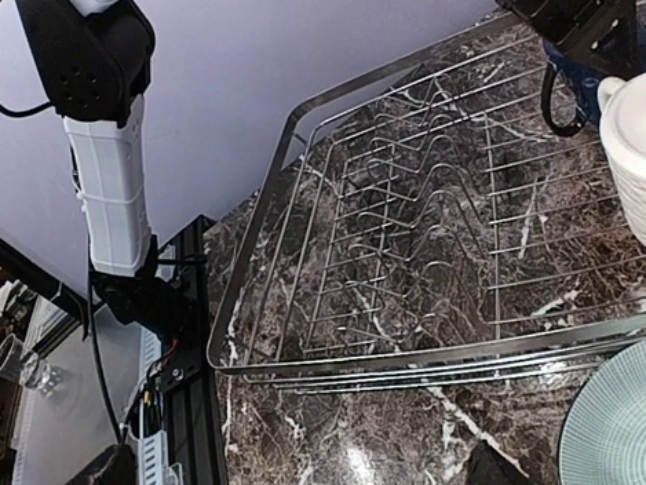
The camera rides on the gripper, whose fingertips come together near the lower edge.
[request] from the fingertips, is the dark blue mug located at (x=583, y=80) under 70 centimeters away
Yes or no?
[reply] yes
